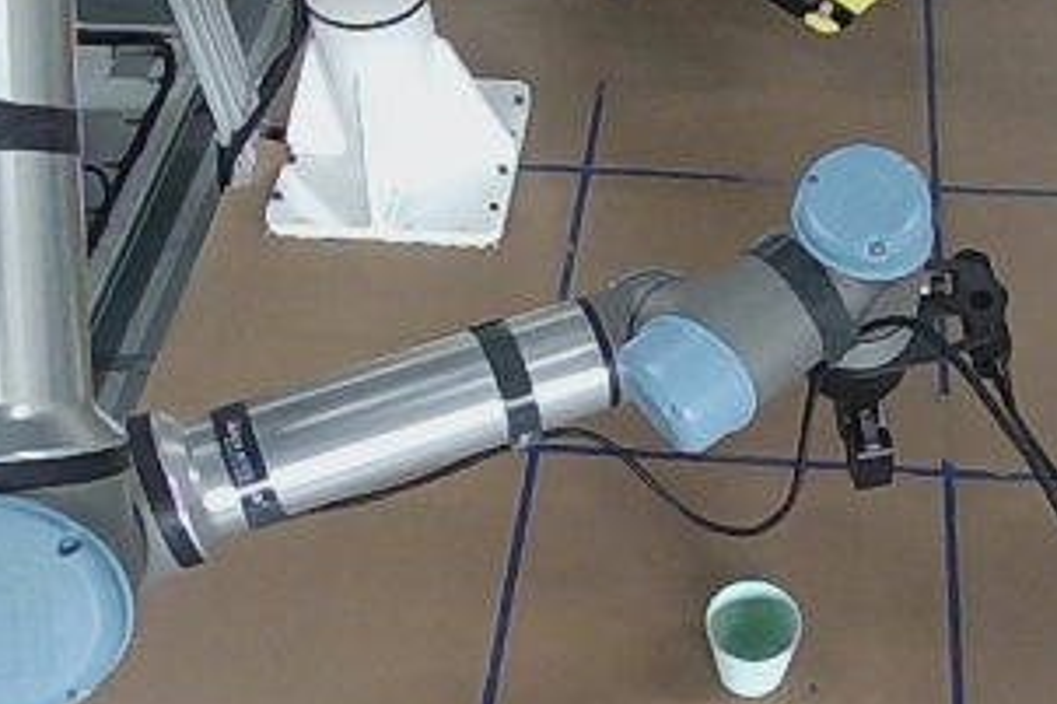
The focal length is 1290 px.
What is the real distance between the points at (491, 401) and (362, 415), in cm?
7.7
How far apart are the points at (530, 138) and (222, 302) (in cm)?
40.0
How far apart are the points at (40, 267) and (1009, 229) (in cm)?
108.1
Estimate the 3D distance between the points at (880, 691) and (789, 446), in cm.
27.2
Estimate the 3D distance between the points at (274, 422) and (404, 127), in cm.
71.1
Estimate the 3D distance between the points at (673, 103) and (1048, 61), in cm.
47.1
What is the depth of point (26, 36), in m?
0.564
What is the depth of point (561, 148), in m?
1.509
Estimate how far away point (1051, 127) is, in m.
1.523
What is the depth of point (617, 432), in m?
1.264
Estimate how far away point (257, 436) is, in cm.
75.6
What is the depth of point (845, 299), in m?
0.717
